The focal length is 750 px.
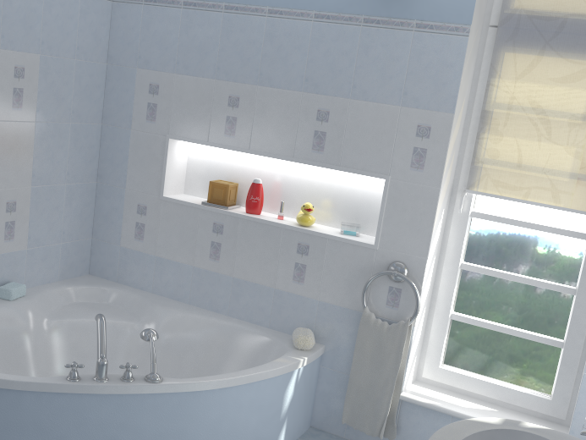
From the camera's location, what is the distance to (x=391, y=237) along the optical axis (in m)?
3.55

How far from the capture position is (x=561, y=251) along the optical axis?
3416 millimetres

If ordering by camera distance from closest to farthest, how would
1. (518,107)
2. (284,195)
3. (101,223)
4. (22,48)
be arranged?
1. (518,107)
2. (22,48)
3. (284,195)
4. (101,223)

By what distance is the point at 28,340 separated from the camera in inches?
145

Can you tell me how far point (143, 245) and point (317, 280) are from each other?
108 cm

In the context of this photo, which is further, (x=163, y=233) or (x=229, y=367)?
(x=163, y=233)

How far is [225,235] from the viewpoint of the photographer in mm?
3962

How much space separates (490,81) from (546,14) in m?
0.36

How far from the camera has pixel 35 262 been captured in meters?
4.00

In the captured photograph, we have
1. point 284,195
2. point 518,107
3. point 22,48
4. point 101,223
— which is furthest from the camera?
point 101,223

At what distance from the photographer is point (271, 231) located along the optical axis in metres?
3.84

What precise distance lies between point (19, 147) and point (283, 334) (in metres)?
1.63

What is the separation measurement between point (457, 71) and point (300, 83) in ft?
2.51

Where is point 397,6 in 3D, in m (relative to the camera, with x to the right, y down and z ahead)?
(0.47, -0.96, 3.44)

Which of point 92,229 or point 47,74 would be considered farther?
point 92,229

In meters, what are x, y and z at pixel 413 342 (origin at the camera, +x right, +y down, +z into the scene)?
(0.58, 0.59, 3.59)

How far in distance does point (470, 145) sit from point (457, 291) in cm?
70

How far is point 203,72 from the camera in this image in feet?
12.9

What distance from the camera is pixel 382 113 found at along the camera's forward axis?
3.52m

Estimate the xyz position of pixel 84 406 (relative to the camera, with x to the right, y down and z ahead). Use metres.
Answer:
(-0.83, 0.74, 2.92)

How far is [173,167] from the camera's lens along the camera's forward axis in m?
4.15

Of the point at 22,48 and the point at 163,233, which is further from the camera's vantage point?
the point at 163,233

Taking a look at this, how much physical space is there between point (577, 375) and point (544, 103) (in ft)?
4.08
